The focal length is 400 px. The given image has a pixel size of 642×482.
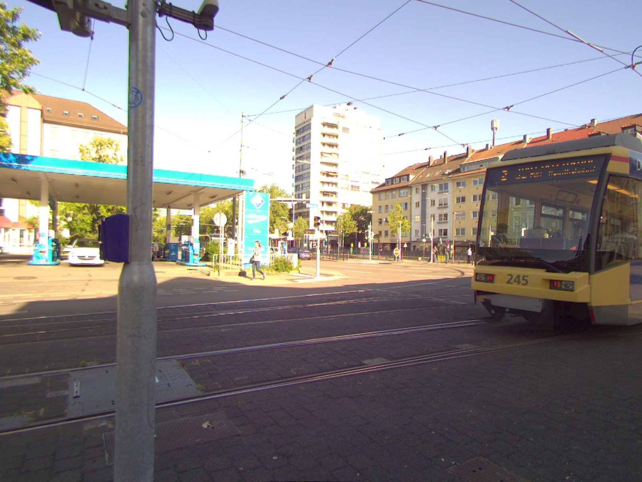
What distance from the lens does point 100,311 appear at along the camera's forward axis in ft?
24.3

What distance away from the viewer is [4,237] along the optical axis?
44611 millimetres

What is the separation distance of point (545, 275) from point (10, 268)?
19.2 metres

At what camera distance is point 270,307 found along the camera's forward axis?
8.20m

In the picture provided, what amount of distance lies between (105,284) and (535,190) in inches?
525

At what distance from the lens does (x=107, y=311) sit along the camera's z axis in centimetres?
744

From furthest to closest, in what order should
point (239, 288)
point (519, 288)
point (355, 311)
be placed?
point (239, 288)
point (355, 311)
point (519, 288)

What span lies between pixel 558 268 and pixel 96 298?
9956 mm

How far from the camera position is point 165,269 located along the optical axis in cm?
1866

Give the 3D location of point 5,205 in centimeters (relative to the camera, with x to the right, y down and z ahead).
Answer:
(-3795, -404, 4643)

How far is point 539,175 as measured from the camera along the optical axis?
6.52 m

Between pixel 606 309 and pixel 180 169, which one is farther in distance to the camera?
pixel 180 169

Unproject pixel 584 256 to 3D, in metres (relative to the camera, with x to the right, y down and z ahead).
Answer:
(3.90, 0.22, 5.96)

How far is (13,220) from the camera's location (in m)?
44.4

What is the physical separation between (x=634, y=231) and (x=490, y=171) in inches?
93.1

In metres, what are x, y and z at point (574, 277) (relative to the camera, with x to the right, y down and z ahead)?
(3.65, 0.51, 5.81)

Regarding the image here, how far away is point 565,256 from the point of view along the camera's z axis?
588 centimetres

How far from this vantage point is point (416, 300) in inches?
392

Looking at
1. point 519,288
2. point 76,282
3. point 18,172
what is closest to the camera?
point 519,288

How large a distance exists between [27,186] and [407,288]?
26.4 meters

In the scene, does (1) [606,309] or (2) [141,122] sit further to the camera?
(1) [606,309]

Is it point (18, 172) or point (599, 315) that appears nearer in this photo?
point (599, 315)

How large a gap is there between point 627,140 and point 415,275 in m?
12.2
